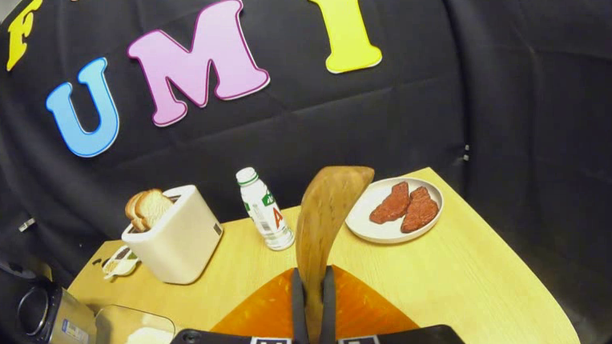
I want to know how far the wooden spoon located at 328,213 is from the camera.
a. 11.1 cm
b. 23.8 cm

a. 11.1 cm

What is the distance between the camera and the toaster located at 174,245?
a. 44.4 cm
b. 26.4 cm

a. 44.4 cm

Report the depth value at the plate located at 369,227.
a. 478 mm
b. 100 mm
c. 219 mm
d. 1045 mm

a. 478 mm

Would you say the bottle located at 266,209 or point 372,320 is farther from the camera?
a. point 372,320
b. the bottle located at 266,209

b. the bottle located at 266,209

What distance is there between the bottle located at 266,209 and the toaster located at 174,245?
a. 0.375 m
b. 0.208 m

b. 0.208 m

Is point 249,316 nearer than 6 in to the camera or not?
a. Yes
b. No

a. Yes

